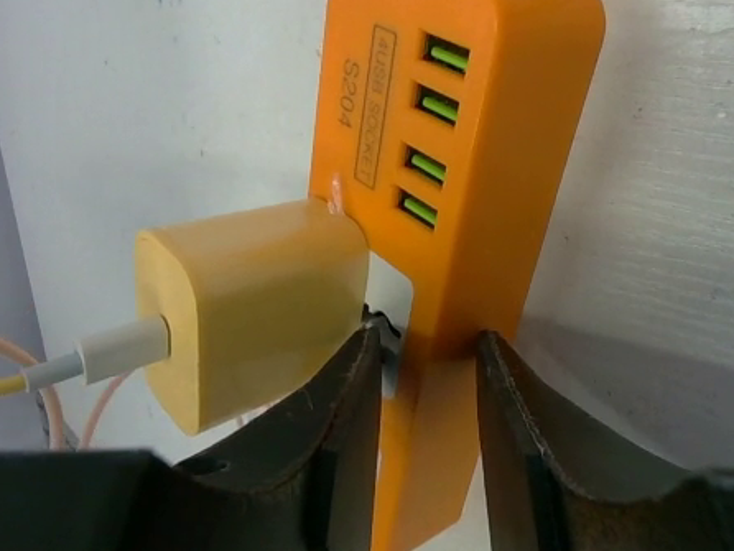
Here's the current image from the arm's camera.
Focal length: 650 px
(1) Does nudging the orange power strip on its right side, as the camera sees it, move it closer or farther, relative to the yellow plug?
a: farther
b: closer
Solution: b
(2) For a viewer looking at a mirror reflection of this photo, which item sits on the right-hand side, the yellow plug or the orange power strip?
a: the orange power strip
b: the yellow plug
Solution: b
